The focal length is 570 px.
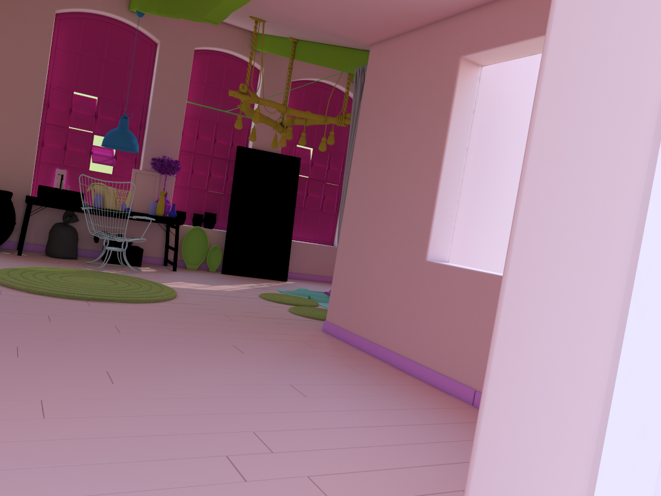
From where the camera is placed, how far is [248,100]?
666 cm

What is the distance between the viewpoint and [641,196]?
0.80 meters

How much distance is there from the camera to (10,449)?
2.26 metres

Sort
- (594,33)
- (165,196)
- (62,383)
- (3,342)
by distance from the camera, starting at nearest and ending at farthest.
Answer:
(594,33) < (62,383) < (3,342) < (165,196)

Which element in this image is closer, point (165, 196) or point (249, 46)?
point (165, 196)

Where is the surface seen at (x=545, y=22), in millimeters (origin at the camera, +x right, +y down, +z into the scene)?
(1442, -1556, 3835)

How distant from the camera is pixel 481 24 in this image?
14.4 ft

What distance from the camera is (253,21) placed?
731 centimetres

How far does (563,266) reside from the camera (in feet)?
2.94

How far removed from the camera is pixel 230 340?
480 cm

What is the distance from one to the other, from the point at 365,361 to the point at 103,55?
6.84 m

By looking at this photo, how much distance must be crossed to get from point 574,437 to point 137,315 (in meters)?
4.83

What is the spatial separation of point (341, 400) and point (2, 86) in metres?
7.26

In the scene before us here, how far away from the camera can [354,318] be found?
5.43m

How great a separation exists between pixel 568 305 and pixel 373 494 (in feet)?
5.82

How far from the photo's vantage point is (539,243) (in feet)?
3.09

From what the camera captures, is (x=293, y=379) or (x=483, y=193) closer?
(x=293, y=379)

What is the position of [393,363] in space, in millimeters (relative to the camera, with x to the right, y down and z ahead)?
(529, 912, 4808)

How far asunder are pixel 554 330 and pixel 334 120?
260 inches

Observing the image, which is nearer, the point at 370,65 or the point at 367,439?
the point at 367,439

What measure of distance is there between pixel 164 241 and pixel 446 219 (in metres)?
6.02

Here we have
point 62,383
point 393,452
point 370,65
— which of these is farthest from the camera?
point 370,65

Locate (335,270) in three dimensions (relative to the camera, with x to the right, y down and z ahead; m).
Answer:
(0.05, 0.17, 5.84)
